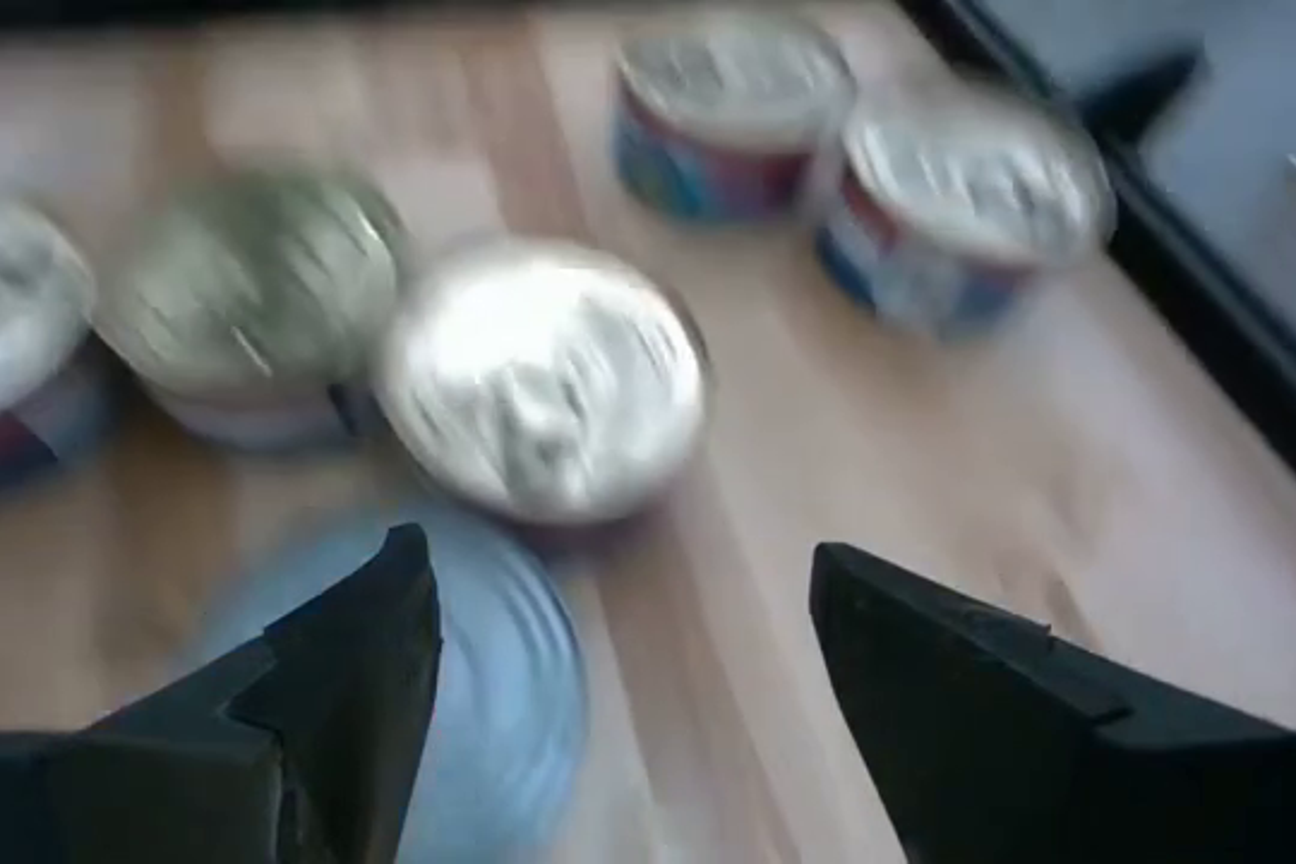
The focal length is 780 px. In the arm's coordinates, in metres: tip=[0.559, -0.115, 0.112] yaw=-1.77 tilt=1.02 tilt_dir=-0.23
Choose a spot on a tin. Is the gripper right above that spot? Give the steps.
Tin: at (538, 368)
Spot straight below the gripper: (590, 765)
Gap right in the picture ≈ -0.015 m
Gap up in the picture ≈ 0.086 m
Picture right, in the arm's axes = (cos(yaw), sin(yaw)) = (cos(-1.77), sin(-1.77)) = (-0.198, -0.980)
Picture up, in the arm's axes = (-sin(yaw), cos(yaw)) = (0.980, -0.198)
Move = gap right × picture right + gap up × picture up = -0.015 × (-0.198, -0.980) + 0.086 × (0.980, -0.198) = (0.087, -0.002) m
Target = tip + move = (0.559, -0.115) + (0.087, -0.002) = (0.646, -0.117) m
Distance to move = √(0.087² + (-0.002)²) = 0.087 m
Lined up (within 0.02 m)? 0.087 ≥ 0.02, so no
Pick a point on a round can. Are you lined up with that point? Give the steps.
Round can: at (735, 92)
Spot straight below the gripper: (590, 765)
Gap right in the picture ≈ 0.051 m
Gap up in the picture ≈ 0.211 m
Picture right, in the arm's axes = (cos(yaw), sin(yaw)) = (cos(-1.77), sin(-1.77)) = (-0.198, -0.980)
Picture up, in the arm's axes = (-sin(yaw), cos(yaw)) = (0.980, -0.198)
Move = gap right × picture right + gap up × picture up = 0.051 × (-0.198, -0.980) + 0.211 × (0.980, -0.198) = (0.197, -0.092) m
Target = tip + move = (0.559, -0.115) + (0.197, -0.092) = (0.756, -0.207) m
Distance to move = √(0.197² + (-0.092)²) = 0.217 m
Lined up (within 0.02 m)? 0.217 ≥ 0.02, so no
